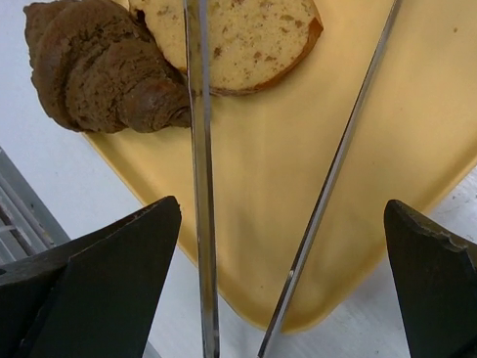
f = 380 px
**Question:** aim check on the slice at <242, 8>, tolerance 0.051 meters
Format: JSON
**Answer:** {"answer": true}

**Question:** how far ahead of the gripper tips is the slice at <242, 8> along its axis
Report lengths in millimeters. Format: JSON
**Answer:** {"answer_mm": 96}

